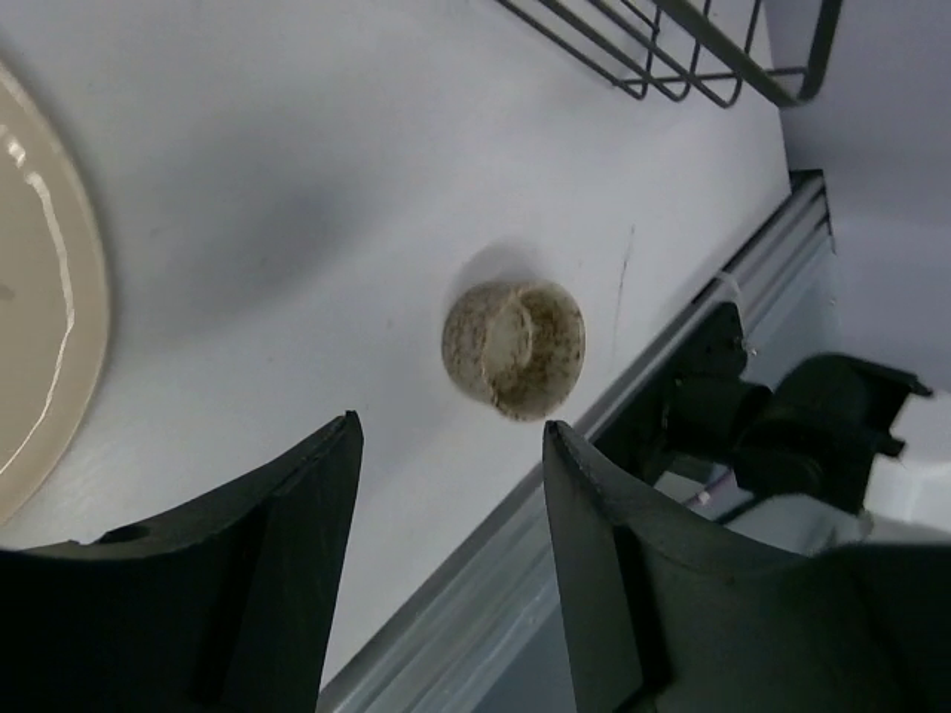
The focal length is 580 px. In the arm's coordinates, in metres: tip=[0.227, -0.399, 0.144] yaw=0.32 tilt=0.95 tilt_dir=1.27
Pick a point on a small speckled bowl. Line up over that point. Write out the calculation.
Small speckled bowl: pixel (513, 334)
Where the gripper would land: (269, 362)
Error right in the image ≈ 0.135 m
Error up in the image ≈ 0.005 m
Image right, in the arm's axes = (cos(yaw), sin(yaw)) = (cos(0.32), sin(0.32)) = (0.949, 0.315)
Image up, in the arm's axes = (-sin(yaw), cos(yaw)) = (-0.315, 0.949)
Move = error right × image right + error up × image up = 0.135 × (0.949, 0.315) + 0.005 × (-0.315, 0.949) = (0.127, 0.047) m
Goal = tip + move = (0.227, -0.399) + (0.127, 0.047) = (0.354, -0.352) m
Length of the move = √(0.127² + 0.047²) = 0.135 m
Lined up before the move (within 0.02 m)? 0.135 ≥ 0.02, so no
